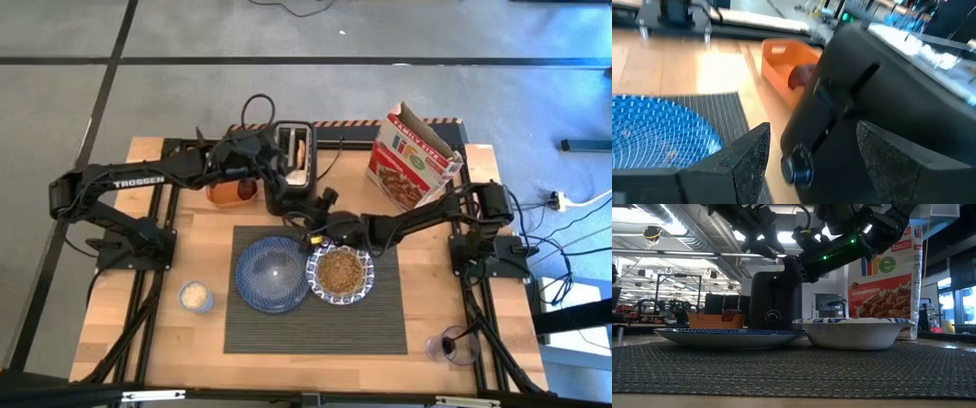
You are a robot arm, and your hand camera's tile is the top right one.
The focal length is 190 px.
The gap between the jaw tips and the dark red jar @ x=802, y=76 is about 17.9 centimetres.
